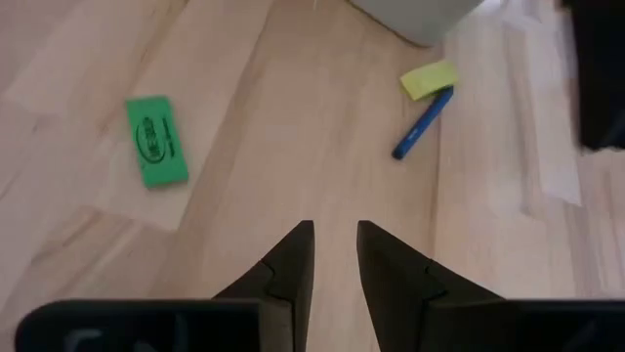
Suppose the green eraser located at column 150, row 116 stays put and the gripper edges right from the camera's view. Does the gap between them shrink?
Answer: no
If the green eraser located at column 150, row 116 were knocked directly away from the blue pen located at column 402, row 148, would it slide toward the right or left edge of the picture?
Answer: left
